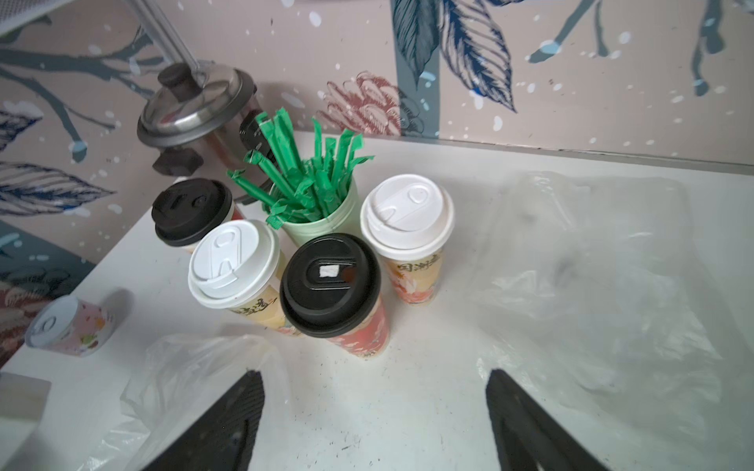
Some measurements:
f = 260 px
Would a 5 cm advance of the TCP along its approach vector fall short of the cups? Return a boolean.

True

